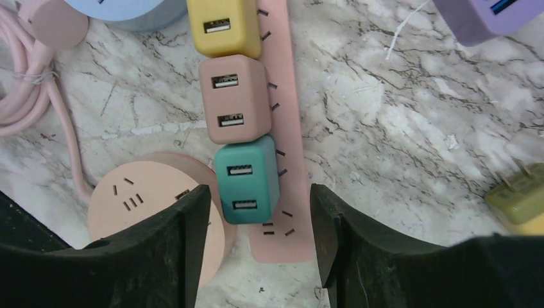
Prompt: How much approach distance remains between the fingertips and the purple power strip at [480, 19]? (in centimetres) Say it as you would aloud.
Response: Seven centimetres

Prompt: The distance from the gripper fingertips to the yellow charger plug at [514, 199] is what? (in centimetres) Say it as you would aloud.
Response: Sixteen centimetres

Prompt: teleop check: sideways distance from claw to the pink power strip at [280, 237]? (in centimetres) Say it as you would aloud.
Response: Right one centimetre

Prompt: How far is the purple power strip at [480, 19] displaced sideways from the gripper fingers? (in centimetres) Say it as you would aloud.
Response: Right twelve centimetres

